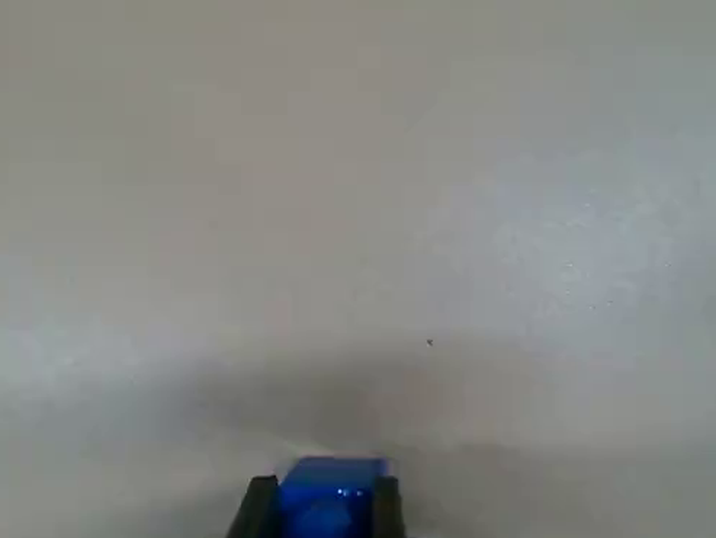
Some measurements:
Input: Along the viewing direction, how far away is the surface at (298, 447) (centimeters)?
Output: 19.4 cm.
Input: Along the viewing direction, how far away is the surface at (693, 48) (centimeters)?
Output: 18.9 cm.
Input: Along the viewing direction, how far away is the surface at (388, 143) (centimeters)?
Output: 20.2 cm.
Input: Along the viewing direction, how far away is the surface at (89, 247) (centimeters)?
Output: 21.4 cm.
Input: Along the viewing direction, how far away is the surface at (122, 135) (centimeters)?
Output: 21.7 cm.
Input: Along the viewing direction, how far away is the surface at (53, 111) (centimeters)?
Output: 22.3 cm.
